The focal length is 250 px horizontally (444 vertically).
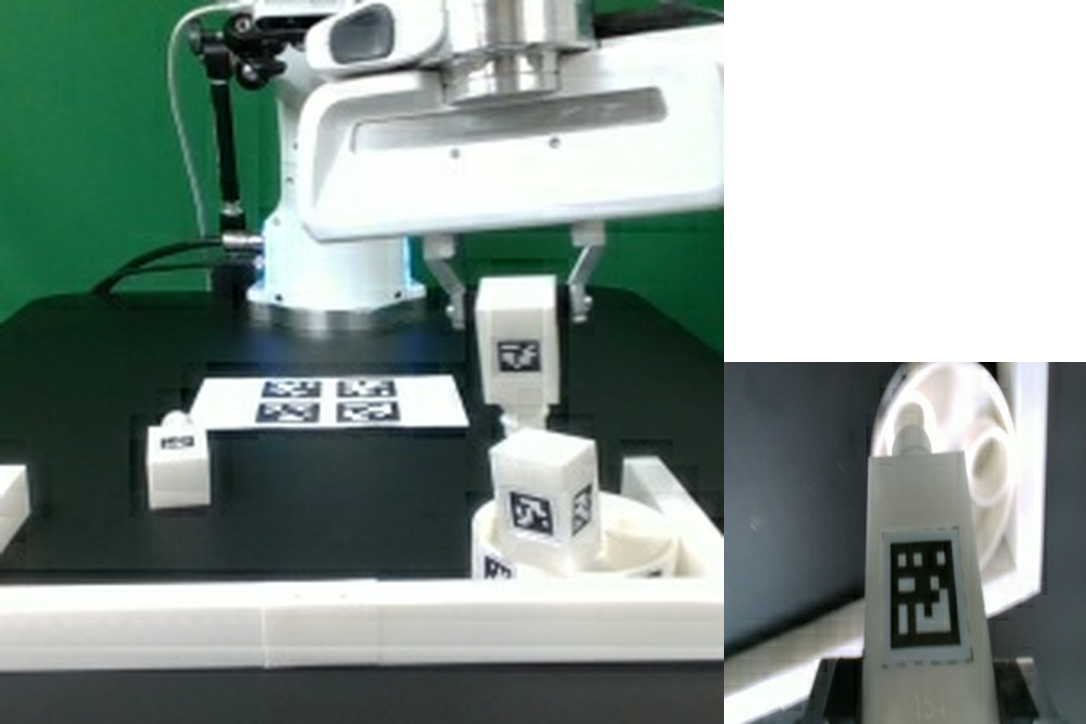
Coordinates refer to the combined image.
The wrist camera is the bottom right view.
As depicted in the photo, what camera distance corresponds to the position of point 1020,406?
16.6cm

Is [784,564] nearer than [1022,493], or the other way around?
[1022,493]

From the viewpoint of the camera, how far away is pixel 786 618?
225 millimetres

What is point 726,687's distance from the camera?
0.690 feet

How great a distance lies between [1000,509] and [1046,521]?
2.55 inches

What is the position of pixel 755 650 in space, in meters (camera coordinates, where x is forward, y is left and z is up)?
(0.226, 0.134, -0.055)

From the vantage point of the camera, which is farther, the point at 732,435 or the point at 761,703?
the point at 761,703

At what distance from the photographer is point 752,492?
0.192 m

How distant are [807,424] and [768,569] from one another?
0.259ft

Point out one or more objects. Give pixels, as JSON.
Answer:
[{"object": "leg", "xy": [922, 564]}]

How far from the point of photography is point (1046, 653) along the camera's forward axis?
0.272 metres

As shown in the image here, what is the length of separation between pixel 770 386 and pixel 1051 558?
0.245 m

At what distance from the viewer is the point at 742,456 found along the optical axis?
7.25 inches

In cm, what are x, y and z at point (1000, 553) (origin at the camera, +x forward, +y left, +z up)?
(21.4, -7.8, -0.6)

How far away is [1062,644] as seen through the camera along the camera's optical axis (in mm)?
270

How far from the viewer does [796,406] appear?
179mm

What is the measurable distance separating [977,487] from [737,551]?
0.628 ft
